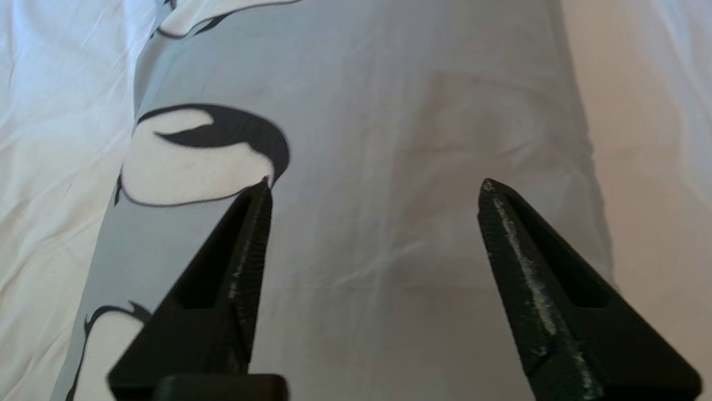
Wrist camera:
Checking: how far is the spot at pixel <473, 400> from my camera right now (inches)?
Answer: 5.9 inches
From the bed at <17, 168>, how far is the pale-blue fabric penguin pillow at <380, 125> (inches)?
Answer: 14.0 inches
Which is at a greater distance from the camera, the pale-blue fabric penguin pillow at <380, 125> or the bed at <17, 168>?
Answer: The bed
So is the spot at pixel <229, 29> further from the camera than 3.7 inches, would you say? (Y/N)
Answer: Y
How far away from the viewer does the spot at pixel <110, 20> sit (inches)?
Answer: 15.9 inches
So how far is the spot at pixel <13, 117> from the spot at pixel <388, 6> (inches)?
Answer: 14.7 inches
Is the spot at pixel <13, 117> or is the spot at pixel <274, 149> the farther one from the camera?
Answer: The spot at pixel <13, 117>
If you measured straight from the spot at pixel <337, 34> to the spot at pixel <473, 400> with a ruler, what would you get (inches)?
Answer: 7.1 inches
